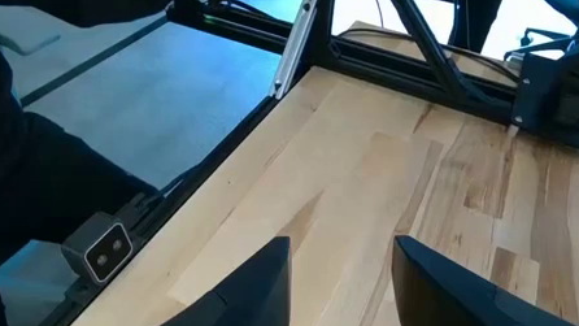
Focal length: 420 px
Now find how far the surface at [172, 159] is from the surface at [114, 56].
about 935 mm
Who's closer to the camera, the surface at [416, 127] or the surface at [260, 20]?
the surface at [416, 127]
What's the z-distance of the surface at [114, 56] from the camera?
about 2334 mm
Please estimate how far the surface at [260, 20] lies from the surface at [125, 288].
about 515 mm
